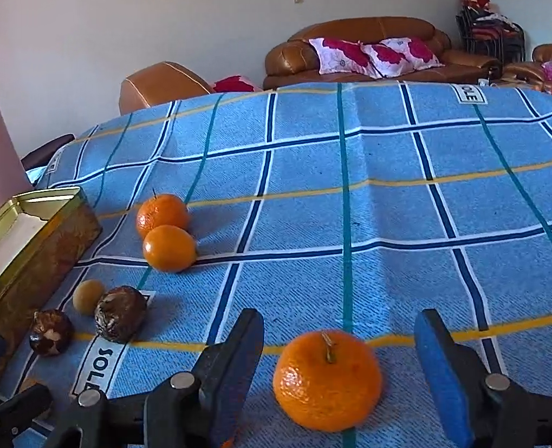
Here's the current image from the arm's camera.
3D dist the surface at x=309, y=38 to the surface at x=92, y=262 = 2.65 metres
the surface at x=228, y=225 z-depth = 0.28 metres
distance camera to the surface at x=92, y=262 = 0.28 metres
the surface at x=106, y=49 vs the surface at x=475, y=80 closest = the surface at x=106, y=49
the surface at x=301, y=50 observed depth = 2.30 metres
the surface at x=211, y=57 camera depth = 2.38 metres
